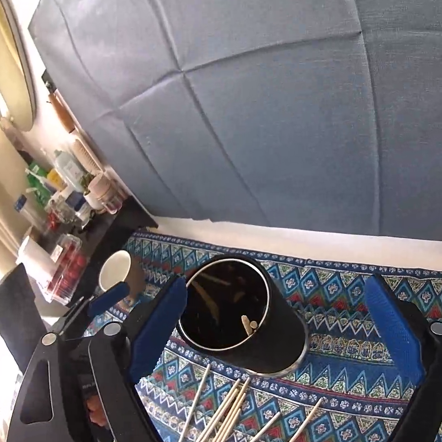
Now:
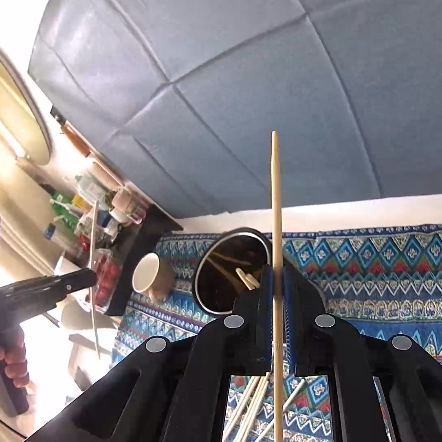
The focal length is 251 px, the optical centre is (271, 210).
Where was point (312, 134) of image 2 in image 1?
[326, 160]
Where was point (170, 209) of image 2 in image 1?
[148, 204]
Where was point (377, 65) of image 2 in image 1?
[418, 105]
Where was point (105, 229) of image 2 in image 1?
[76, 213]
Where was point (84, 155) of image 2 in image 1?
[68, 130]
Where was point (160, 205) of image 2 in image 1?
[138, 197]
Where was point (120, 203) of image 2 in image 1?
[97, 189]
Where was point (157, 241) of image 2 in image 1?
[130, 236]
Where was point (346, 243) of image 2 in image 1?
[337, 277]
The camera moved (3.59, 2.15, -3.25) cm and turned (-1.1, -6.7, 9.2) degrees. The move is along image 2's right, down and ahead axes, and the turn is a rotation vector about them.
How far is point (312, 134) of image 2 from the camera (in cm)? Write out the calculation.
In image 1: (326, 160)
Lens distortion: small
Corrected for the turn = (326, 160) rotated by (1.1, 6.7, -9.2) degrees = (348, 142)
Parallax in x = 348 - 312 = 36 px
Pixels from centre = 348 - 271 = 77 px
Depth = (focal length * move right - pixels from centre * move ahead) / parallax = (251 * 3.59 - 77 * (-3.25)) / 36 = (901.09 - (-250.25)) / 36 = 1151.34 / 36 = 32.0 cm
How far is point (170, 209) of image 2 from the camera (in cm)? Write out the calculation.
In image 1: (148, 204)
Lens distortion: too large to triangulate
Depth by eye ~ 66.0 cm
